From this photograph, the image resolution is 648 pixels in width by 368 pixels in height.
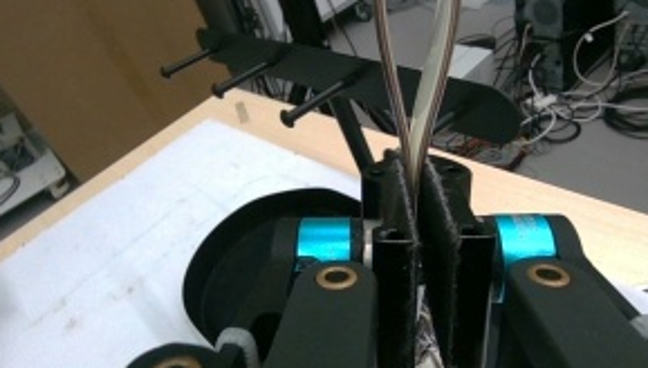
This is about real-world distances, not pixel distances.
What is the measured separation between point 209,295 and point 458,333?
35.7 cm

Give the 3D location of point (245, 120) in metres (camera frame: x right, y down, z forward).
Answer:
(-0.103, -0.086, 0.662)

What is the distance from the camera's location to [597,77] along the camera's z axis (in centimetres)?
146.1

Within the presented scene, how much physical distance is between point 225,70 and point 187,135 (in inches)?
57.75

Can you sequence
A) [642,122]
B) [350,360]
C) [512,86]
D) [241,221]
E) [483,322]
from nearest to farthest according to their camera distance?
[350,360]
[483,322]
[241,221]
[642,122]
[512,86]

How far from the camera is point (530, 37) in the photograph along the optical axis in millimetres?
1461

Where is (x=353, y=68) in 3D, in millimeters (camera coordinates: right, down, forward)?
(14, -54, 226)

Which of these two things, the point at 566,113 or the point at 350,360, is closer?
the point at 350,360

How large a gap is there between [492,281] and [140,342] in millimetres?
383

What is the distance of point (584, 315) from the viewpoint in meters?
0.060

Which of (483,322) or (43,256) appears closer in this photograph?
(483,322)

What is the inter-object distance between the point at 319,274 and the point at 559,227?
0.043 meters

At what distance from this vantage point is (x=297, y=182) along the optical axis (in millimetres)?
493

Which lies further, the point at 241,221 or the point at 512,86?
the point at 512,86

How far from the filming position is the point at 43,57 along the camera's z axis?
1.636 metres

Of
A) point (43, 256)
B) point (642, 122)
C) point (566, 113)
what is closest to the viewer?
point (43, 256)

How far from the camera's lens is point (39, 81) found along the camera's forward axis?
5.434ft

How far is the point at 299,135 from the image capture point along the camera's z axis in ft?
1.937

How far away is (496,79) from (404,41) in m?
0.664

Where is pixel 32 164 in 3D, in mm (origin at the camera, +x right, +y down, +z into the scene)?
(-1211, -80, 2121)

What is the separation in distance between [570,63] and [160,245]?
1.388m

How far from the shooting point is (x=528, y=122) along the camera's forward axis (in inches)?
56.00

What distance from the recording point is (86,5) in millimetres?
1648
